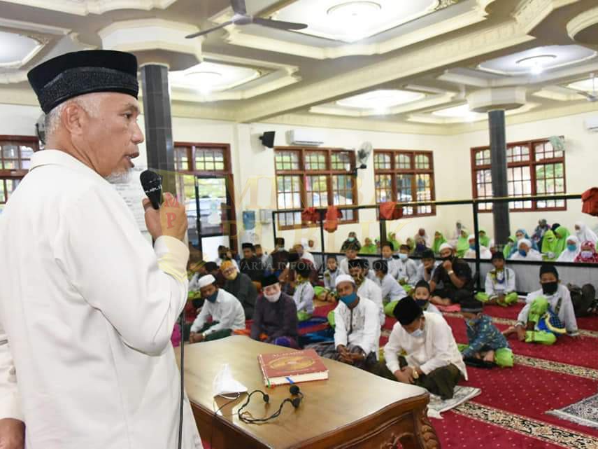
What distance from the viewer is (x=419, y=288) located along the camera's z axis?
184 inches

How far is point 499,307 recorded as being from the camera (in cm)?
613

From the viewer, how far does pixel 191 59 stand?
5.37 meters

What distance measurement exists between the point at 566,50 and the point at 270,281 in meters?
5.72

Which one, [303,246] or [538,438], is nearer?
[538,438]

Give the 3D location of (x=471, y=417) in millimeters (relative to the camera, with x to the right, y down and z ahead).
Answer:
(1032, 1154, 3120)

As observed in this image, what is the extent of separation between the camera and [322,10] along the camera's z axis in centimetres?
532

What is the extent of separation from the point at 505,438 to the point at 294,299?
3.67m

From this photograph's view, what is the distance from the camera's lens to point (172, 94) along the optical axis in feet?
27.2

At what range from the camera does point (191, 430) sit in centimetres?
111

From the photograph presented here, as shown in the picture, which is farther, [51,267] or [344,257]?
[344,257]

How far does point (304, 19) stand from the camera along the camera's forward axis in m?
5.54

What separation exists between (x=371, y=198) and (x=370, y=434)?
34.2ft

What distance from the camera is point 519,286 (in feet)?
20.9

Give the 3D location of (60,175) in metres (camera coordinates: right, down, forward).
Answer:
(-0.44, -0.09, 0.95)

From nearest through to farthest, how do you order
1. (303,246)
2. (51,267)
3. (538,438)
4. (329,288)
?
(51,267) < (538,438) < (329,288) < (303,246)

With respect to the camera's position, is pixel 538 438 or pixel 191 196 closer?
pixel 538 438

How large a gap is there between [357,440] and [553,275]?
12.1ft

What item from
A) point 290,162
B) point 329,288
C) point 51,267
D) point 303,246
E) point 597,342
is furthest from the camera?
point 290,162

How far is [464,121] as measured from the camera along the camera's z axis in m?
13.3

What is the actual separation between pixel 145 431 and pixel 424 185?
518 inches

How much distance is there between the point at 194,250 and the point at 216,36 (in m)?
3.24

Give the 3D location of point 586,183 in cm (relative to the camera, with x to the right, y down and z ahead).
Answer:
(642, -91, 1166)
